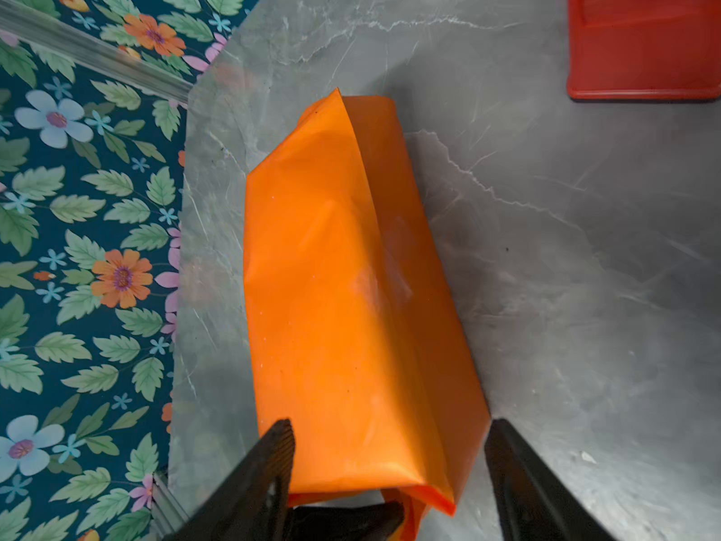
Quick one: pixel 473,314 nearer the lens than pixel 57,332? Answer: Yes
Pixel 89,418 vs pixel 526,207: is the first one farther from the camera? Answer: Yes
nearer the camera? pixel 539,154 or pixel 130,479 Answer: Pixel 539,154
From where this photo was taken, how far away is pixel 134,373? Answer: 25.1 inches
